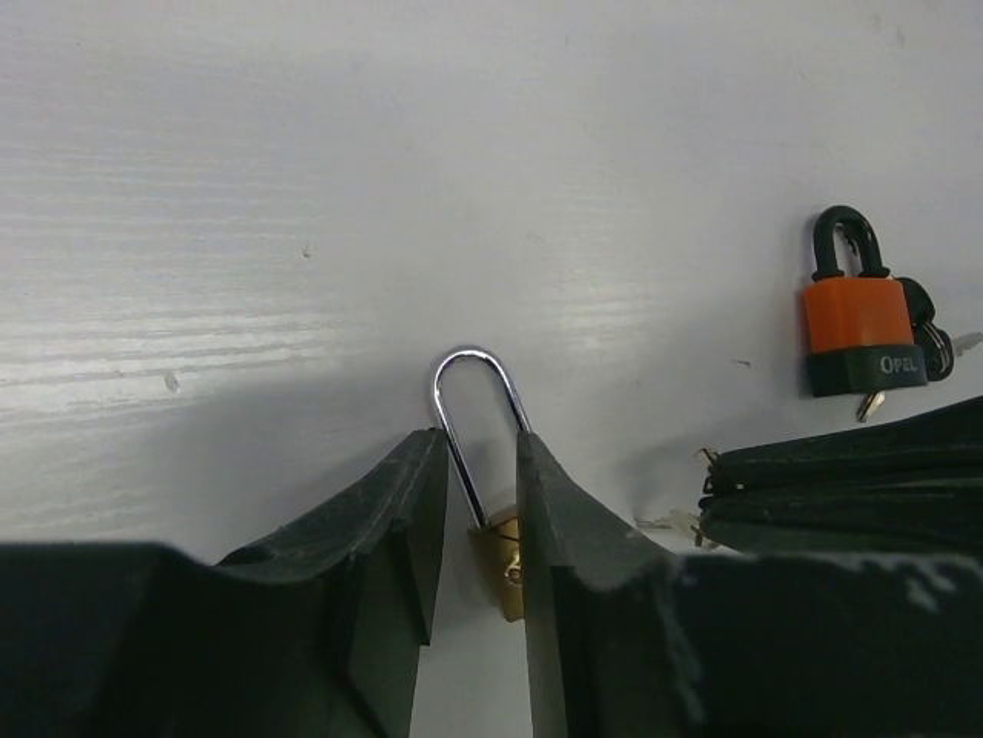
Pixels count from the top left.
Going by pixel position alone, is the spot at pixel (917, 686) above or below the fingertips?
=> below
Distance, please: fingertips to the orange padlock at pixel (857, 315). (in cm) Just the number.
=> 15.1
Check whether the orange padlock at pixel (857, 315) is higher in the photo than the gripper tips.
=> yes
